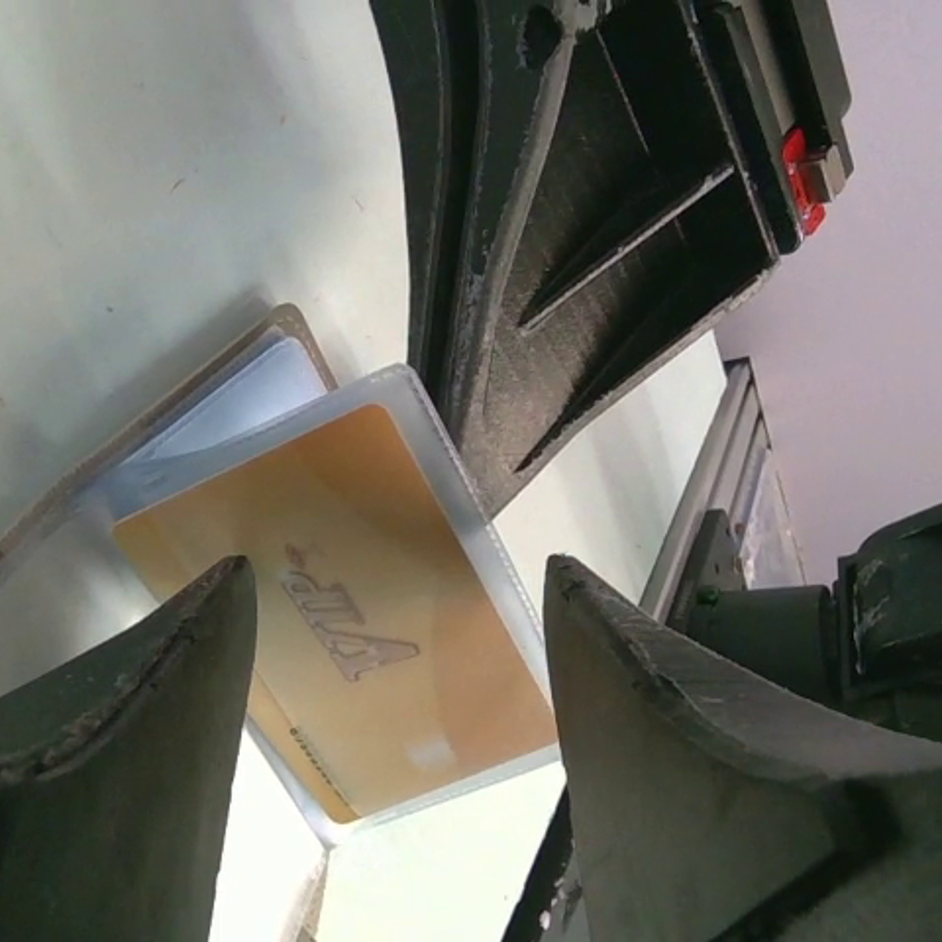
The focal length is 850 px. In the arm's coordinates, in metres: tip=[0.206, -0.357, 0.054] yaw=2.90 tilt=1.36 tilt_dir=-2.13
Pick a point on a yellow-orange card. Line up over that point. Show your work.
Yellow-orange card: pixel (356, 599)
Spot straight below the gripper: (397, 574)
Error right in the image ≈ 0.000 m
Error up in the image ≈ -0.003 m
Image right, in the arm's axes = (cos(yaw), sin(yaw)) = (cos(2.90), sin(2.90)) = (-0.971, 0.239)
Image up, in the arm's axes = (-sin(yaw), cos(yaw)) = (-0.239, -0.971)
Move = error right · image right + error up · image up = 0.000 · (-0.971, 0.239) + (-0.003) · (-0.239, -0.971) = (0.001, 0.003) m
New position = tip + move = (0.206, -0.357) + (0.001, 0.003) = (0.207, -0.354) m
Distance to move = √(0.001² + 0.003²) = 0.003 m
Lined up already (within 0.02 m)? 0.003 < 0.02, so yes
